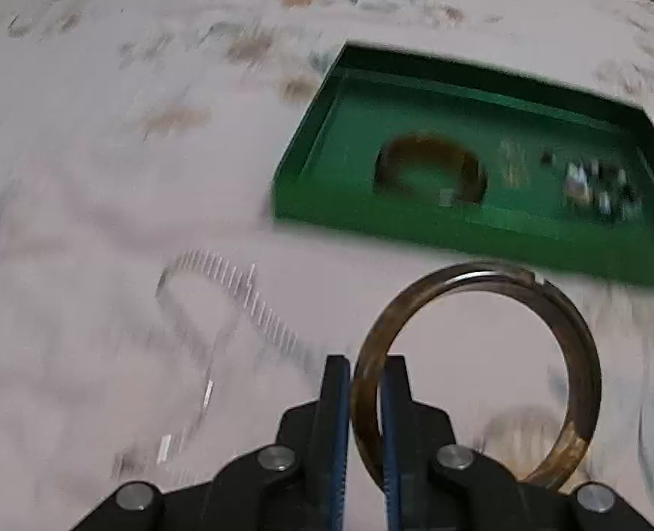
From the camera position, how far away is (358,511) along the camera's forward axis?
0.169 meters

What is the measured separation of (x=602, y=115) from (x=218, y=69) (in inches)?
14.92

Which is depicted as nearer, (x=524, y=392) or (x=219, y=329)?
(x=524, y=392)

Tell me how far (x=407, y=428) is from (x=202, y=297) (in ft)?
0.562

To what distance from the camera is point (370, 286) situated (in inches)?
9.56

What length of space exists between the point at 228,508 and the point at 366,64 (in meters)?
0.404

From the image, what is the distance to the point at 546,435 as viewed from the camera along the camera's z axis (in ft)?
0.616

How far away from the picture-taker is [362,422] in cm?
10.7

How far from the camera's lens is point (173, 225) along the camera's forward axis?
0.270 meters

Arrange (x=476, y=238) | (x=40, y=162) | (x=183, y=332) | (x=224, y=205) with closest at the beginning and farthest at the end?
(x=183, y=332) → (x=476, y=238) → (x=224, y=205) → (x=40, y=162)

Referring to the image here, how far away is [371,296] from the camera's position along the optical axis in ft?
0.783

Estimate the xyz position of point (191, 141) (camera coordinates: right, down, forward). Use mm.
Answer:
(-103, -92, 328)

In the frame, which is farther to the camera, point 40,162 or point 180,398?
point 40,162

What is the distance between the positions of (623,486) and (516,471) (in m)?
0.059

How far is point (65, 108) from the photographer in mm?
370

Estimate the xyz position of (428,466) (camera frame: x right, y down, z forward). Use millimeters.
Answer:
(18, 36, 76)

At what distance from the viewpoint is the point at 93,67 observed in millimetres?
428

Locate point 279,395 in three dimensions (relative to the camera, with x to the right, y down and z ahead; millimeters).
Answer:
(-22, 59, 204)

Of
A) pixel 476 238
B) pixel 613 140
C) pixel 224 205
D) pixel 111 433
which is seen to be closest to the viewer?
pixel 111 433

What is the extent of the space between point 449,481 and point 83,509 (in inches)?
6.86

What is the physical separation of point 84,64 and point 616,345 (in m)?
0.562

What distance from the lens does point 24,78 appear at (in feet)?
1.380

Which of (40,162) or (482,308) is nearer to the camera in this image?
(482,308)
